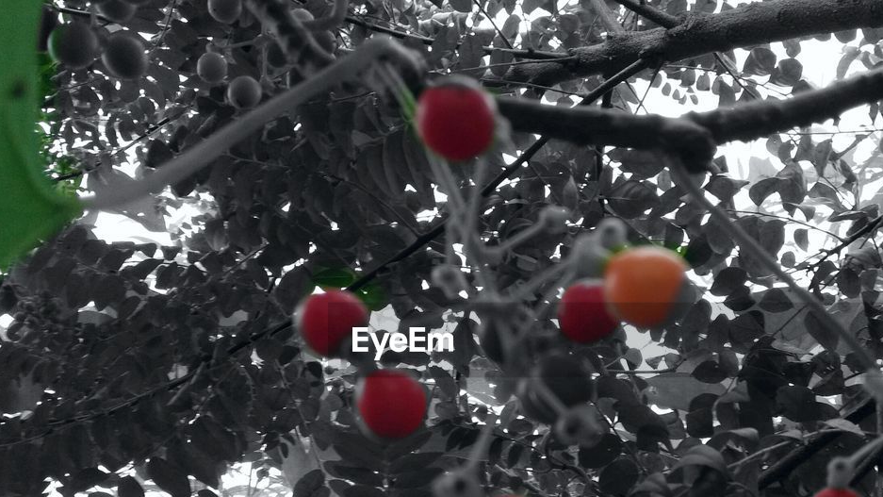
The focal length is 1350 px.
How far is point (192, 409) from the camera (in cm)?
35.6
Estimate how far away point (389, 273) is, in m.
0.34
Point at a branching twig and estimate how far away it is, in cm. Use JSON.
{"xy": [250, 124], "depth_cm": 15.8}
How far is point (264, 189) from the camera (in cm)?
34.4
